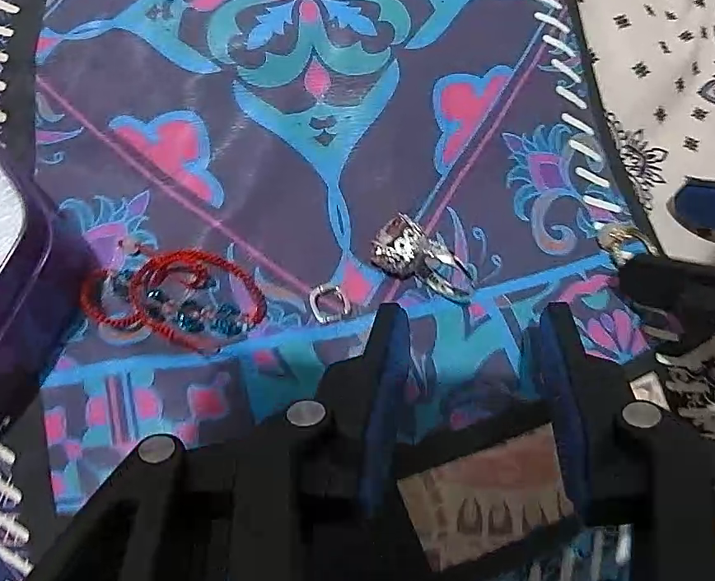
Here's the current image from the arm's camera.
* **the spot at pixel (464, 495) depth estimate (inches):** 4.7
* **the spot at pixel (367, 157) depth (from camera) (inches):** 5.6
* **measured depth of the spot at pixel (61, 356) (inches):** 4.6
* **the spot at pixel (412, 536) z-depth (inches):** 4.5
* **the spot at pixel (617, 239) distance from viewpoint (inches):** 6.1
